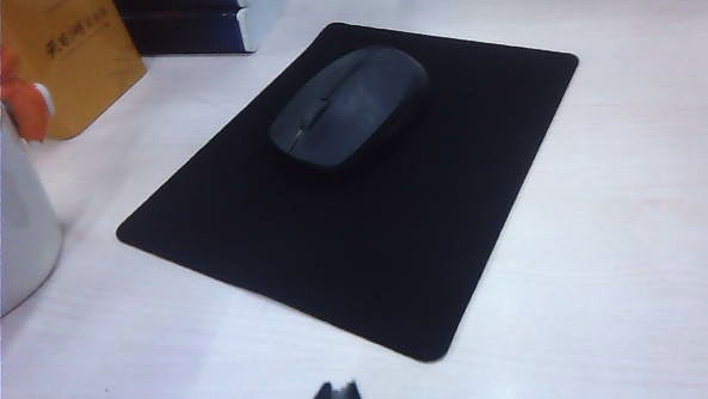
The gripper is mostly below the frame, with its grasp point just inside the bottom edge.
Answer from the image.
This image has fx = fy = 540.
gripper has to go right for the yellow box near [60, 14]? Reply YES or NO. NO.
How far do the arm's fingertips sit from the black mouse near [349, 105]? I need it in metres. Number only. 0.203
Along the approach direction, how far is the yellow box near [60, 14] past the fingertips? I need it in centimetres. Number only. 25.7
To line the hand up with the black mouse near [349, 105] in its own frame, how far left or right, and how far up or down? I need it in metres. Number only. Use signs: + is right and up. [-0.016, -0.033]
